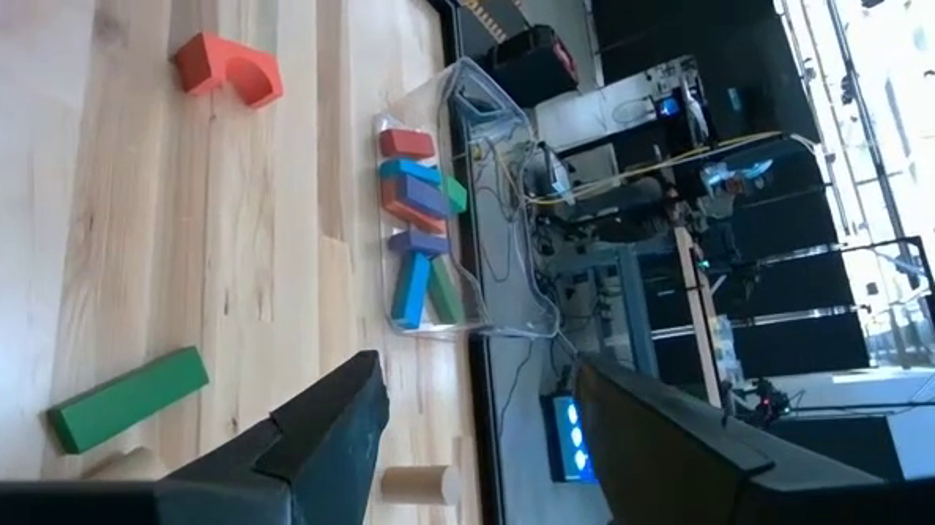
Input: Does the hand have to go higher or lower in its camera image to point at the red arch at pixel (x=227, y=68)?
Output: up
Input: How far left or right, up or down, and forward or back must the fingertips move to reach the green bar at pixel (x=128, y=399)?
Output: 6.7 inches left; 3.5 inches down; 4.9 inches forward
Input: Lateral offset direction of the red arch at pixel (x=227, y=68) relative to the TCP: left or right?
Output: left
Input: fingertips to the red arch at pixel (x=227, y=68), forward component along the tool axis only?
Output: around 11.0 inches
